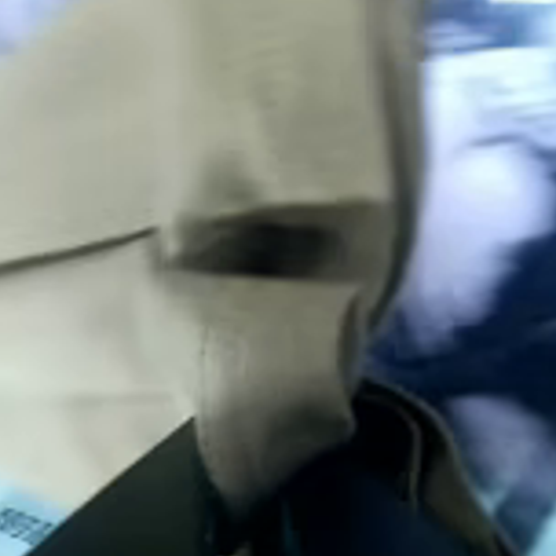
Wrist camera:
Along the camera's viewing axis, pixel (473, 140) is 153mm out.
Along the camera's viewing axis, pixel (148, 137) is 192mm out.
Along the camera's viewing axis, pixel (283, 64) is 160mm out.
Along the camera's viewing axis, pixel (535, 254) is 161mm out.
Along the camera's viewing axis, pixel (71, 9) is 192mm out.
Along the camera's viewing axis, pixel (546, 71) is 136mm out.
